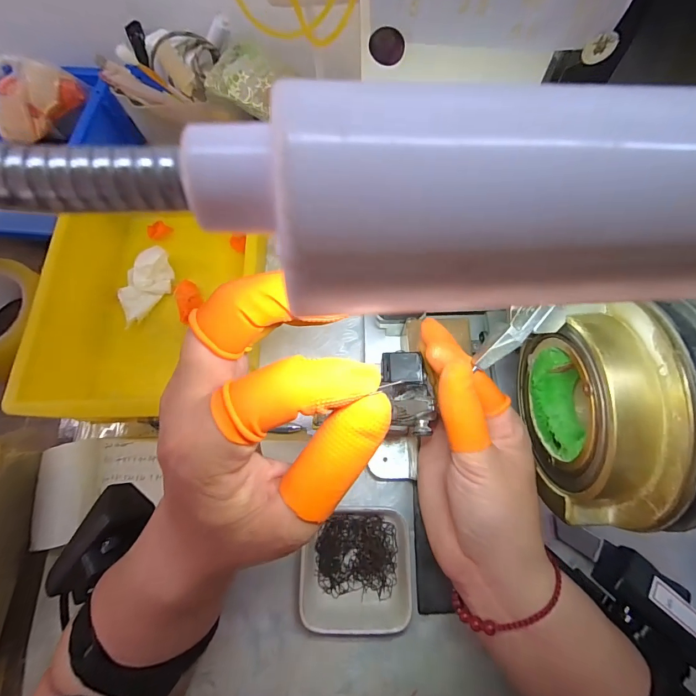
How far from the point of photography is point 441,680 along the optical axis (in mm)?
279

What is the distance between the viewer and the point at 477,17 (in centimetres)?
11.0

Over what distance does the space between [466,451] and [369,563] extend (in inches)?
6.70

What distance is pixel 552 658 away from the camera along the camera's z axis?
0.591 ft

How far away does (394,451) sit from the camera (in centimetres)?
31.2

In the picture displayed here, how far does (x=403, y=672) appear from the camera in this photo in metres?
0.285

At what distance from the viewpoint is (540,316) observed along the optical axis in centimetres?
18.2

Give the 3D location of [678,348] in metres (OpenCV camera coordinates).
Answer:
(0.130, 0.000, 0.142)

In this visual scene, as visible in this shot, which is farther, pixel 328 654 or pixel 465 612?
pixel 328 654

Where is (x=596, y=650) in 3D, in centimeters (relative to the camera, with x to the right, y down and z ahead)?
(12.2, 14.8, 18.2)

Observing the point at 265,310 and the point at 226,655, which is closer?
the point at 265,310

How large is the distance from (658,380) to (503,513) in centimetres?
8.9

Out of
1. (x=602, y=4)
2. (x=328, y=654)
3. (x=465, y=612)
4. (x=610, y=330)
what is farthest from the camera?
(x=328, y=654)

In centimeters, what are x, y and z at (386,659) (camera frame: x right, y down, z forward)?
(3.0, 23.5, 28.8)

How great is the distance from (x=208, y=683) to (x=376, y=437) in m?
0.293

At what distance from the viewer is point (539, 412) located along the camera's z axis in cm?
21.8

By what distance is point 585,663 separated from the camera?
0.589ft

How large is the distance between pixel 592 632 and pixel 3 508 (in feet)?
1.294

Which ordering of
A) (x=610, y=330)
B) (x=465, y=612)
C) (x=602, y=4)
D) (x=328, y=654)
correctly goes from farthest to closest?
1. (x=328, y=654)
2. (x=465, y=612)
3. (x=610, y=330)
4. (x=602, y=4)

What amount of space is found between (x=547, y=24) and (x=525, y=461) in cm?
17.9

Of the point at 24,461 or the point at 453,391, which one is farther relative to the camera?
the point at 24,461

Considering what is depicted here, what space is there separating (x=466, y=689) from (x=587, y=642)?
14.1cm

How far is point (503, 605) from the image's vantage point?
0.593 feet
